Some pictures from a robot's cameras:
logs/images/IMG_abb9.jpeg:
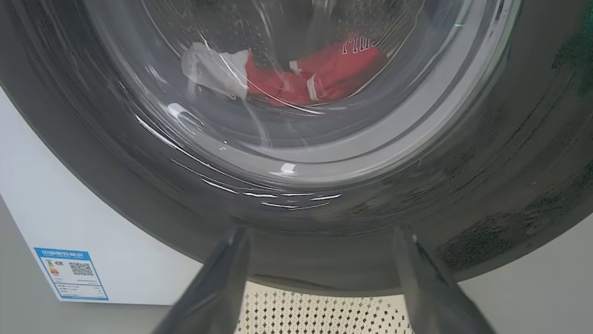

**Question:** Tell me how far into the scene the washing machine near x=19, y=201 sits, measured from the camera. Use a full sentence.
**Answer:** The z-distance from the camera to the washing machine near x=19, y=201 is 16 inches.

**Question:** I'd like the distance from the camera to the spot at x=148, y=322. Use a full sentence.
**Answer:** Judging by eye, the spot at x=148, y=322 is 20 inches from the camera.

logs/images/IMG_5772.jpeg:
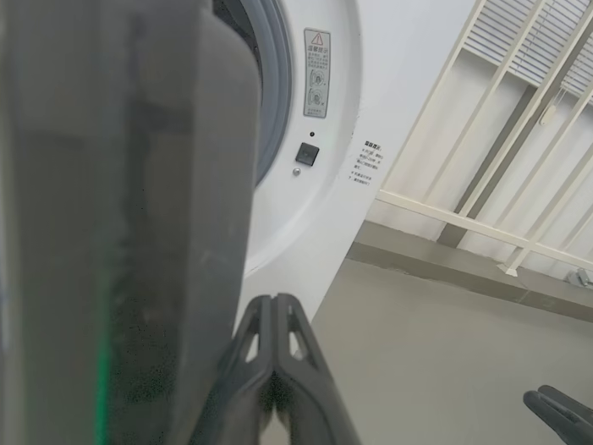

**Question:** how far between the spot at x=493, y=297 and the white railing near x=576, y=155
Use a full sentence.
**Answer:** Taking depth into account, the spot at x=493, y=297 and the white railing near x=576, y=155 are 23 inches apart.

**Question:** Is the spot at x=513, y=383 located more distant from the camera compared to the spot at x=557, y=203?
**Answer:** no

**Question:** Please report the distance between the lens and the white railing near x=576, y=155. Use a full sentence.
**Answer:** The distance from the camera to the white railing near x=576, y=155 is 58 inches.

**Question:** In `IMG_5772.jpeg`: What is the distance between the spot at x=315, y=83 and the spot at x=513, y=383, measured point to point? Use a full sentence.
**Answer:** The spot at x=315, y=83 and the spot at x=513, y=383 sit about 40 inches from each other.

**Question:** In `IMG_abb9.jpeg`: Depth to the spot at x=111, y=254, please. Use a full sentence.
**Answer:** The spot at x=111, y=254 appears at a camera distance of 18 inches.

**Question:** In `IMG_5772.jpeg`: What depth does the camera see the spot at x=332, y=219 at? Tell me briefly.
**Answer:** The depth of the spot at x=332, y=219 is 18 inches.

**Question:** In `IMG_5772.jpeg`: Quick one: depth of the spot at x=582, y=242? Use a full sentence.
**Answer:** The camera is separated from the spot at x=582, y=242 by 65 inches.

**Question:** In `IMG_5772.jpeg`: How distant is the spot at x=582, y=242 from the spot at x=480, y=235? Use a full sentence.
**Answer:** The spot at x=480, y=235 and the spot at x=582, y=242 are 16 inches apart.

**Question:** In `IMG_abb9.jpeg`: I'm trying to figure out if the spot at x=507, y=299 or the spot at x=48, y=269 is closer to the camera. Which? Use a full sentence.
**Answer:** Looking at the spot at x=507, y=299 and the spot at x=48, y=269, what sits nearer the lens is the spot at x=48, y=269.

